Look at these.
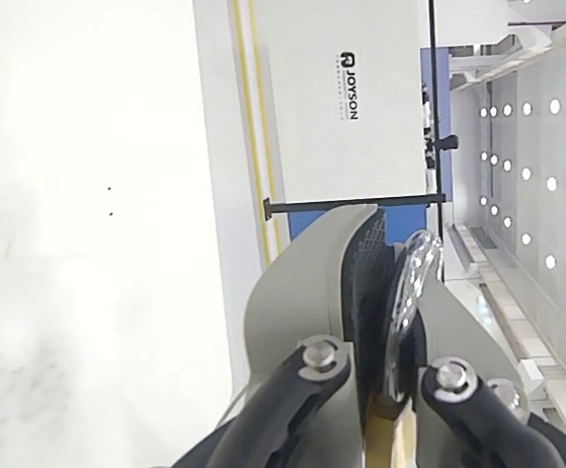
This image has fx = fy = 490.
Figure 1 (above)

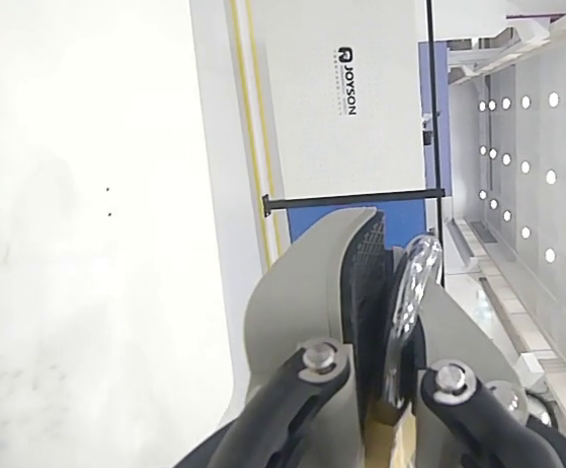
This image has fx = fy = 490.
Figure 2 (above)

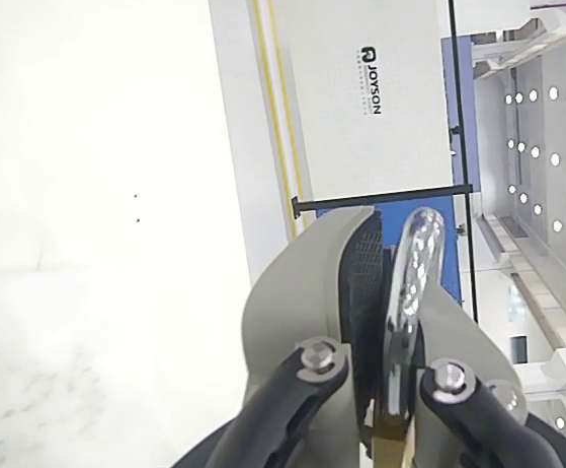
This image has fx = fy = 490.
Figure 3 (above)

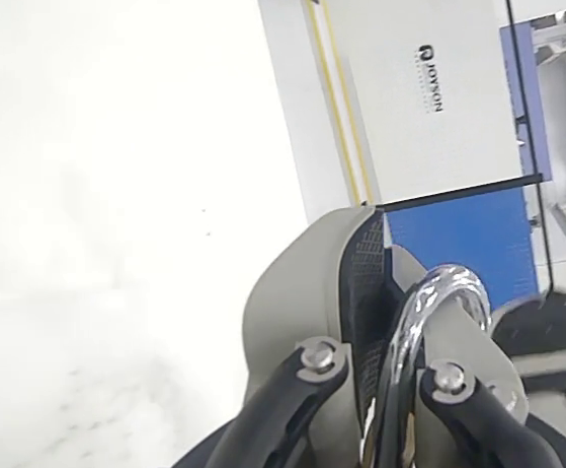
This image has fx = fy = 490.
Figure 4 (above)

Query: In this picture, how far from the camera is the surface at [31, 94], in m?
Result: 0.31 m.
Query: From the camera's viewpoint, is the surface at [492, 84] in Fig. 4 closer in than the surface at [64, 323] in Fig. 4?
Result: No.
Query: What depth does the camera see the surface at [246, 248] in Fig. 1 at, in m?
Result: 3.12 m.
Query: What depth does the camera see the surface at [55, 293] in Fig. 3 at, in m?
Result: 0.34 m.
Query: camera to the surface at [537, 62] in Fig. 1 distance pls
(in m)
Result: 8.07 m.
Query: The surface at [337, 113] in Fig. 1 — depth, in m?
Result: 3.19 m.
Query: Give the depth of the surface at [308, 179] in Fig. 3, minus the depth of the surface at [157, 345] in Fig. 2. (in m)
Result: 2.95 m.
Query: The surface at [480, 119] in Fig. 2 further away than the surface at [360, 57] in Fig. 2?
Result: Yes.
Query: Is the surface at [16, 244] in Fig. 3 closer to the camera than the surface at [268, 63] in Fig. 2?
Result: Yes.
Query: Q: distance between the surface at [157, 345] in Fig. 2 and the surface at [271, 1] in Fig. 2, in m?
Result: 3.06 m.
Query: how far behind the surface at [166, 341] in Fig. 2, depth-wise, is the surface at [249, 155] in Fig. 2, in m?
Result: 2.76 m.
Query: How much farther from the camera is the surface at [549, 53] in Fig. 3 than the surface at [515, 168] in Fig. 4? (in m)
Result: 5.23 m.
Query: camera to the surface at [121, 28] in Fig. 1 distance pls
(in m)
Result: 0.46 m.
